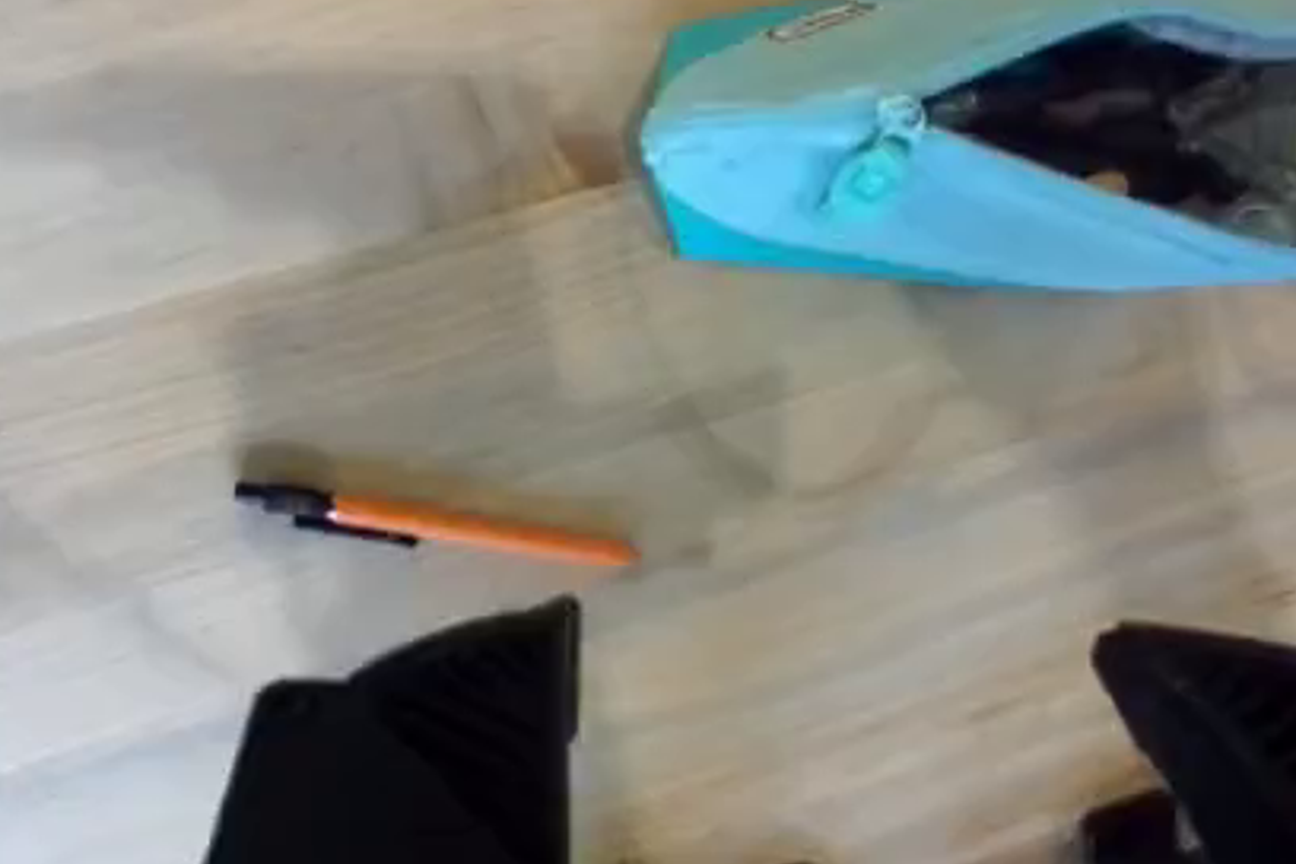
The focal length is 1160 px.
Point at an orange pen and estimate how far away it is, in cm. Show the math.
Location: (439, 525)
Opposite edges: (237, 498), (637, 555)
Size in pixels = √((637 − 237)² + (555 − 498)²) = 404 px
True size ≈ 14.4 cm
Distance = focal length × true size ÷ size in pixels = 1160 × 14.4 ÷ 404 = 41.3 cm
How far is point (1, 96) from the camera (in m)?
0.350
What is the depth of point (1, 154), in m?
0.354
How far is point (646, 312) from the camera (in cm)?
41.6
